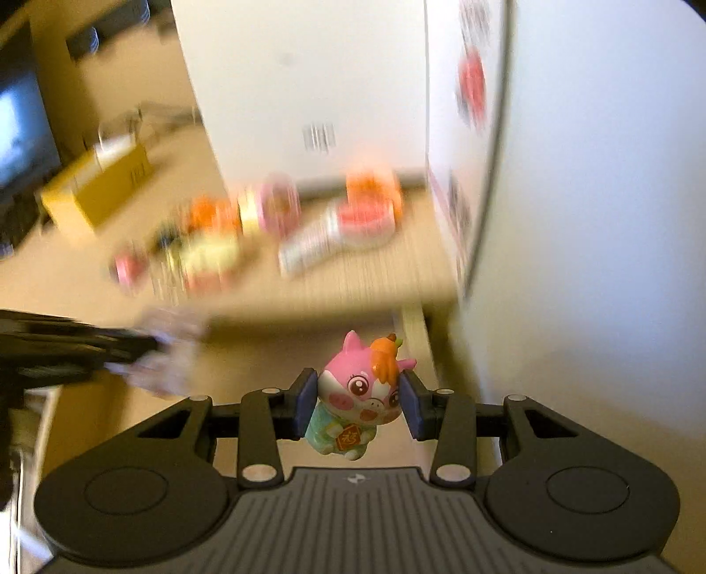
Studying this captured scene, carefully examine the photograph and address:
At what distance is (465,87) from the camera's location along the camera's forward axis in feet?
0.529

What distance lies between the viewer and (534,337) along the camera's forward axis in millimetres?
145

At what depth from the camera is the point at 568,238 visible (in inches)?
4.22

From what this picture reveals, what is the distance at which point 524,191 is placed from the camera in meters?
0.135

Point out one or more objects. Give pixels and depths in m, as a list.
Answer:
- pink pig toy (357,397): 0.124 m
- yellow carton (97,190): 0.365 m
- tan tabletop (353,282): 0.263 m
- white box (300,79): 0.231 m

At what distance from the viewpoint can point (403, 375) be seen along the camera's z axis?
12.3 cm

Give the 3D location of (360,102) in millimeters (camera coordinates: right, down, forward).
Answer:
(3, -170, 252)

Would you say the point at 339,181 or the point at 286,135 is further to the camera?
the point at 339,181

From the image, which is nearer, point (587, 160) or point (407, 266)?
point (587, 160)

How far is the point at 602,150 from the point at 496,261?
11.2 cm

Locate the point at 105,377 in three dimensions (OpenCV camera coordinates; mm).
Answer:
(-336, 107, 338)

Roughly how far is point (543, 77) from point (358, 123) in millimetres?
202

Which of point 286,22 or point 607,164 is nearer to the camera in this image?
point 607,164

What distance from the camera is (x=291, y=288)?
0.267 meters

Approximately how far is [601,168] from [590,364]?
70 mm

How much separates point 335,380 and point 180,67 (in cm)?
74.5

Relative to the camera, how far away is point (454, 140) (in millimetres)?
207

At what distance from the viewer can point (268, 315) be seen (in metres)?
0.253
